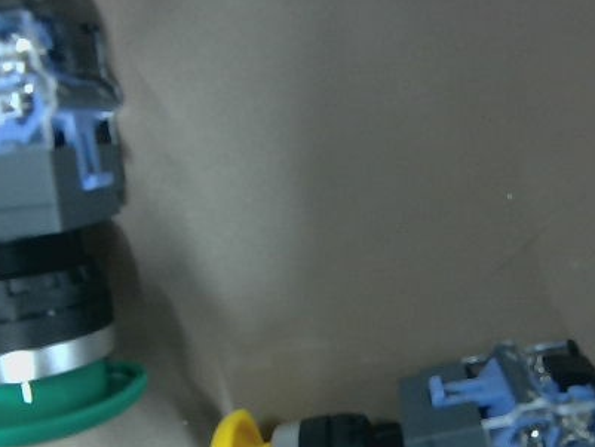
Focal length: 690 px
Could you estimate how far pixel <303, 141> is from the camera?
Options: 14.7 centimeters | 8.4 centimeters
14.7 centimeters
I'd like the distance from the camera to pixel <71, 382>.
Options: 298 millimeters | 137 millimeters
137 millimeters
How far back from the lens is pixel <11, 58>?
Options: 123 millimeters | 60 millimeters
123 millimeters
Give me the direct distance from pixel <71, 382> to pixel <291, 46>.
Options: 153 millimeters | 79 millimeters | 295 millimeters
79 millimeters
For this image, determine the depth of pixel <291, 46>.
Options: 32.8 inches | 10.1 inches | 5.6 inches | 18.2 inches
5.6 inches
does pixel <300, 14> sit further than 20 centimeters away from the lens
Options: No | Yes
No
